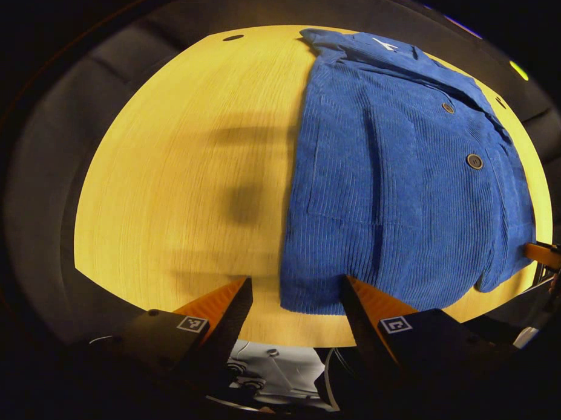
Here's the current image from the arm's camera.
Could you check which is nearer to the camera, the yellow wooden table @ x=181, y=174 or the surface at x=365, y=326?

Going with the surface at x=365, y=326.

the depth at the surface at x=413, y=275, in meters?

Around 0.12 meters.

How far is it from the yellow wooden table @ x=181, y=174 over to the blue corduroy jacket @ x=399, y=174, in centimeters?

They're about 20 centimeters apart.

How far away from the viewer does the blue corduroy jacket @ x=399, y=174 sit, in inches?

I'd estimate 5 inches.

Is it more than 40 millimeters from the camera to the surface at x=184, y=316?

Yes.

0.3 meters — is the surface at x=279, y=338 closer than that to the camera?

Yes.

